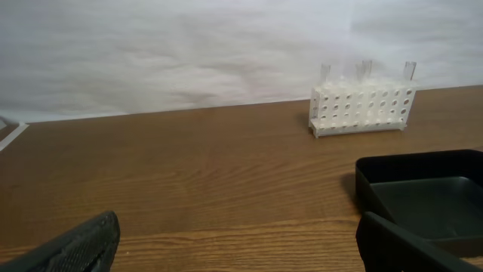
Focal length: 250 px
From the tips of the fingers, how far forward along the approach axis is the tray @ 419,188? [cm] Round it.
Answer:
20
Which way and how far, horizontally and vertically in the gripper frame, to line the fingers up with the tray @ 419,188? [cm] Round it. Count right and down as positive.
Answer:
(+25, +14)
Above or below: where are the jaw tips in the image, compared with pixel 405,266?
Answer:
above
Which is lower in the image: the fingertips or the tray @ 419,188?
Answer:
the fingertips
